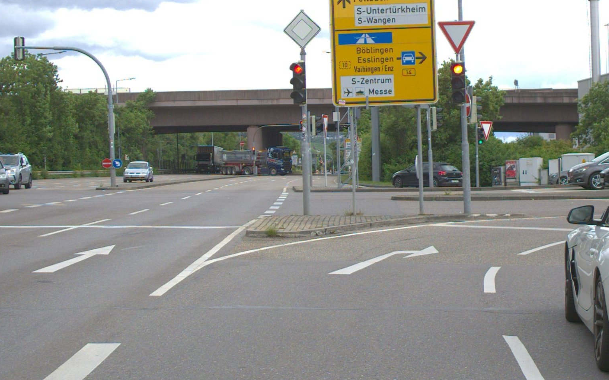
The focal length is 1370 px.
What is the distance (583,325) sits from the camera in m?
11.0

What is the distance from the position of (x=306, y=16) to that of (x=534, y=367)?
809 inches

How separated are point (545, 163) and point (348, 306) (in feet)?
192

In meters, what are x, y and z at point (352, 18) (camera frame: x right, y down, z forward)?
(1.02, -3.66, 29.25)

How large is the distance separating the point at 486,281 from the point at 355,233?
875 cm

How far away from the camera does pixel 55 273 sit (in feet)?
52.5

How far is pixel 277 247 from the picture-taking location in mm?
20582

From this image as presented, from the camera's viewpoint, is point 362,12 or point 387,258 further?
point 362,12

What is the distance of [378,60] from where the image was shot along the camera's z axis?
2928 centimetres

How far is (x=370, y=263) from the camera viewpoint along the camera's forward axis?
17.7 m

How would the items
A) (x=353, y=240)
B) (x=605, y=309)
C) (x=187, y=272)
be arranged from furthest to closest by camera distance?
(x=353, y=240), (x=187, y=272), (x=605, y=309)

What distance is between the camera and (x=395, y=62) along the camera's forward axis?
95.9ft

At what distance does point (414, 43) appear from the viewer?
96.0 feet

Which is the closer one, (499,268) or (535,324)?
(535,324)

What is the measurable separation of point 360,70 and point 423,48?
143cm

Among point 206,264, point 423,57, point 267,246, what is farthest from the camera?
point 423,57

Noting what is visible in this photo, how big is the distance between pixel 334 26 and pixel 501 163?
144 ft

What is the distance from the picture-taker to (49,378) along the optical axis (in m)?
8.79

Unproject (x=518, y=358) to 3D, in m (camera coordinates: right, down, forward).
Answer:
(1.53, 1.20, 9.80)

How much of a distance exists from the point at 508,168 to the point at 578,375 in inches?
2491

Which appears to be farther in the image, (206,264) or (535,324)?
(206,264)

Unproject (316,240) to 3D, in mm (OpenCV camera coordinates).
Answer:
(201, 812, 22249)

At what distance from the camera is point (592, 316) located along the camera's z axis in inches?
406
